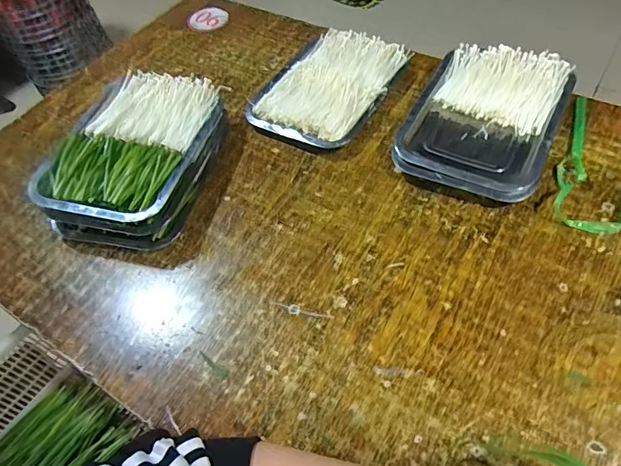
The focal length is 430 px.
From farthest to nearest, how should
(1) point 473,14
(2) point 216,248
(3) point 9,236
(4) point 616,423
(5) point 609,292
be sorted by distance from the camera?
(1) point 473,14 > (3) point 9,236 > (2) point 216,248 > (5) point 609,292 > (4) point 616,423

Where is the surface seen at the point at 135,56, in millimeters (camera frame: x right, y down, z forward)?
(-329, -331, 830)

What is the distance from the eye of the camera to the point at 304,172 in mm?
621

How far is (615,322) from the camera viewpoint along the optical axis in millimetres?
448

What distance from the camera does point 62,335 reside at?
51.9cm

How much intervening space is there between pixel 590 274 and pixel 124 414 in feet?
2.307

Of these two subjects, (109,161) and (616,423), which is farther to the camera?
(109,161)

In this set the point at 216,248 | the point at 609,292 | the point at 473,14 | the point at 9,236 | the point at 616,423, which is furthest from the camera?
the point at 473,14

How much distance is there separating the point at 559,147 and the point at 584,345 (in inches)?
11.17

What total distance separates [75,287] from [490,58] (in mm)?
664

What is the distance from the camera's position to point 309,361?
0.459 m

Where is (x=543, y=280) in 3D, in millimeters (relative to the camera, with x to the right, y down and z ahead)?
(262, 54, 485)

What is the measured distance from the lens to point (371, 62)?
0.710 m

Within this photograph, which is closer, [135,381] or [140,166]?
[135,381]

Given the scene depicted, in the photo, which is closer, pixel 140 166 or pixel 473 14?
pixel 140 166

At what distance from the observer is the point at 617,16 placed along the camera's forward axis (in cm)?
184.4

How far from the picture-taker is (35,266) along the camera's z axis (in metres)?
0.591

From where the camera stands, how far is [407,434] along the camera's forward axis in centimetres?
40.7

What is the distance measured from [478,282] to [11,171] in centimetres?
74.7

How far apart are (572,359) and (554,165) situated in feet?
0.879

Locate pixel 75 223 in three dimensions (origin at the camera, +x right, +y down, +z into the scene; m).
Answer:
(-0.317, -0.012, 0.586)

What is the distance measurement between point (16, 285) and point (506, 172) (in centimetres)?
67.0

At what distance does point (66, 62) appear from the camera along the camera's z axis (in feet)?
7.261
